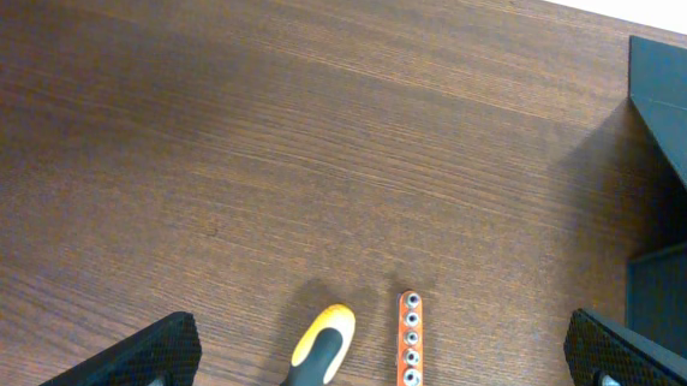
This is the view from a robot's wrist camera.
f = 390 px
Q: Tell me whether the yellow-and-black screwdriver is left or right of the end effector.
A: left
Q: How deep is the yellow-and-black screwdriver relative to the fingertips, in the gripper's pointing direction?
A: 0.110m
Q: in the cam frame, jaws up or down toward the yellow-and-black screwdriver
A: down
